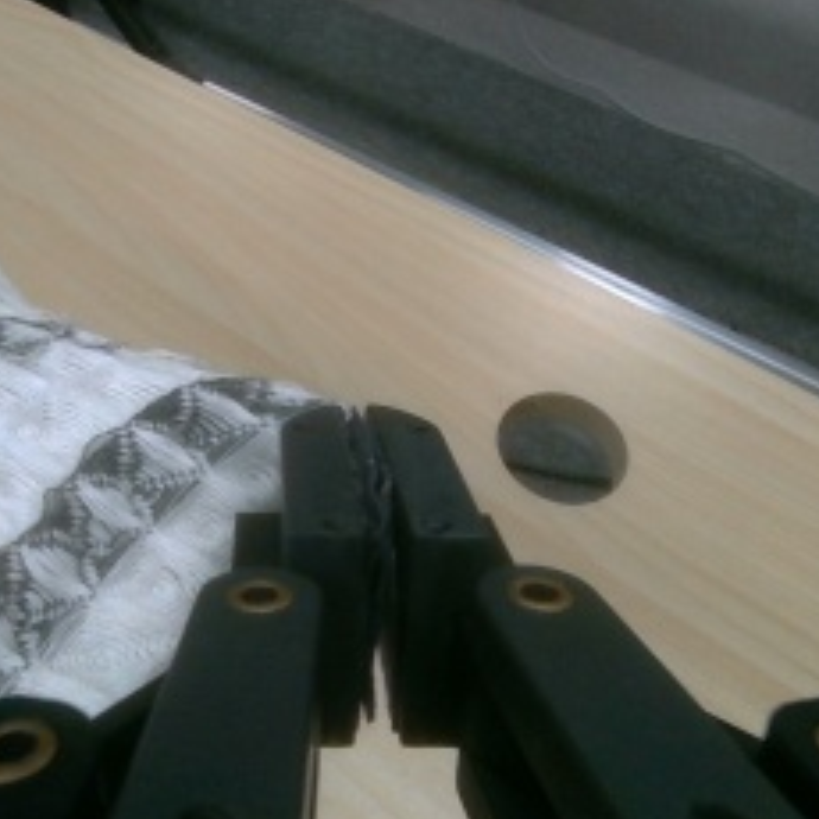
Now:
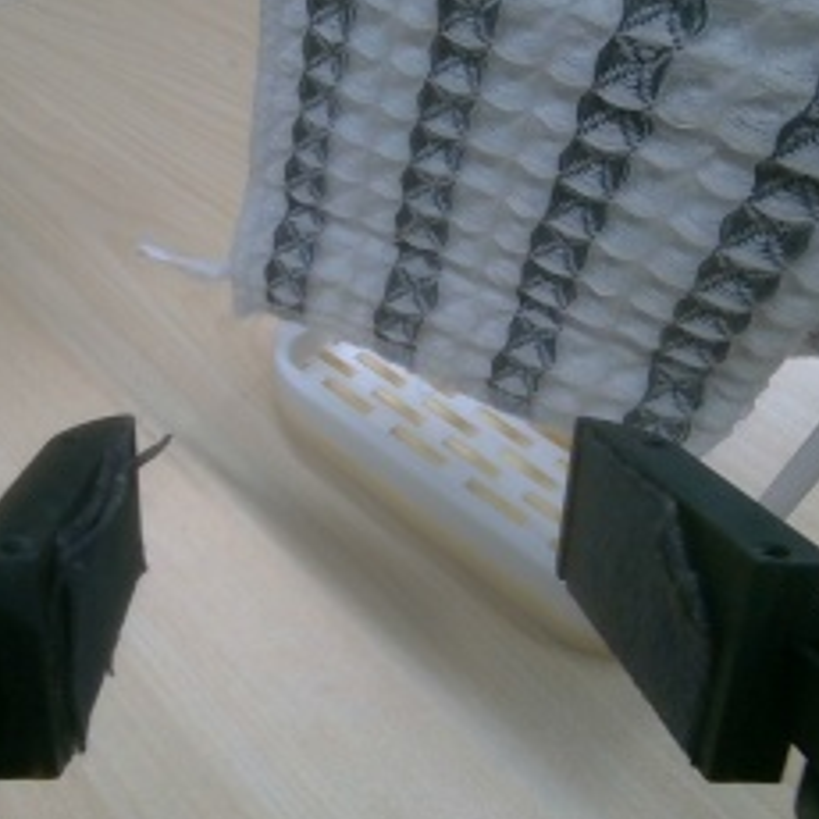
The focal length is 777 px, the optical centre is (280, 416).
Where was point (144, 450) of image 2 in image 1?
out of view
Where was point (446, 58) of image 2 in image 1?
out of view
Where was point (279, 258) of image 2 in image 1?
out of view
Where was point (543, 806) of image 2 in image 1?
out of view
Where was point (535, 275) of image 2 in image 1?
out of view
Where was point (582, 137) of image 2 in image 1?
out of view
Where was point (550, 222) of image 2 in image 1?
out of view
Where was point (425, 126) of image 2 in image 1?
out of view
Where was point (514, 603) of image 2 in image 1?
out of view
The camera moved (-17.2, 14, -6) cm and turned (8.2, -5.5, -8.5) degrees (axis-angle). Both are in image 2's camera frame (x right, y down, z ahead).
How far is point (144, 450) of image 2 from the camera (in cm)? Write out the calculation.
In image 1: out of view, so can't triangulate
Depth: about 27.5 cm
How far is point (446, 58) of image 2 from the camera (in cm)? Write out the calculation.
In image 1: out of view, so can't triangulate
Depth: about 16.0 cm
